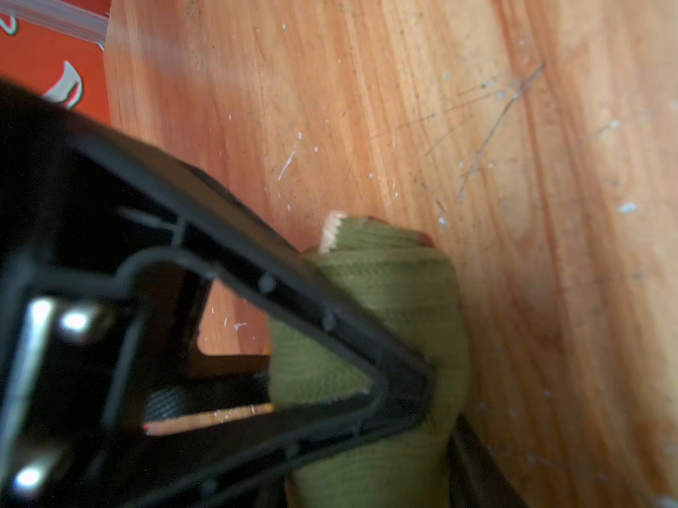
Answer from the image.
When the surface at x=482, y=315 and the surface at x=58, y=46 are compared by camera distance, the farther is the surface at x=58, y=46.
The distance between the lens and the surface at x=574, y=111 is 61 millimeters.
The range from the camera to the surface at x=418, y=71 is 90 millimeters.
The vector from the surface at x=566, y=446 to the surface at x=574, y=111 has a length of 78 millimeters.
